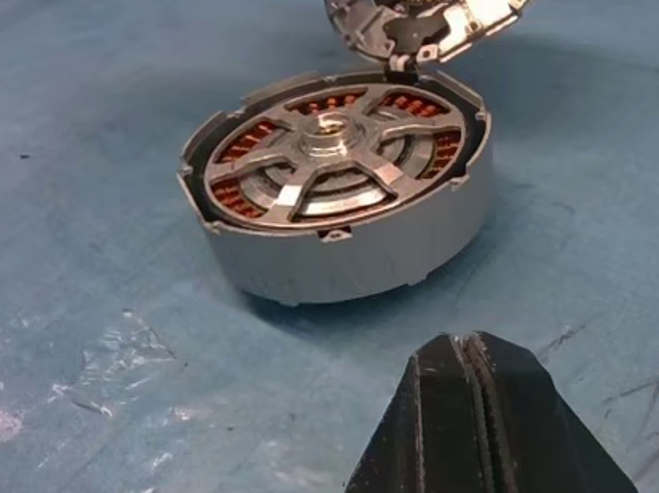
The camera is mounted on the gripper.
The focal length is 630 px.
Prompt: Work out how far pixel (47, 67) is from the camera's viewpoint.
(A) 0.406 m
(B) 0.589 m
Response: A

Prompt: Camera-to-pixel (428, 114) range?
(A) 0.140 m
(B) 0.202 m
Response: B

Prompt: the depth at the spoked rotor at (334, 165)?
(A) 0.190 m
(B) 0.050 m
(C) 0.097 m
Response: A

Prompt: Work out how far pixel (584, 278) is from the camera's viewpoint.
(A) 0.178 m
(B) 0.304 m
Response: A

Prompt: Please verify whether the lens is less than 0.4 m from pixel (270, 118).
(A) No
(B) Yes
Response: B

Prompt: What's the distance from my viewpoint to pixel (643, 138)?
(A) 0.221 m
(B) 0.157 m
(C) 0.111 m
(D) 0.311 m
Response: A

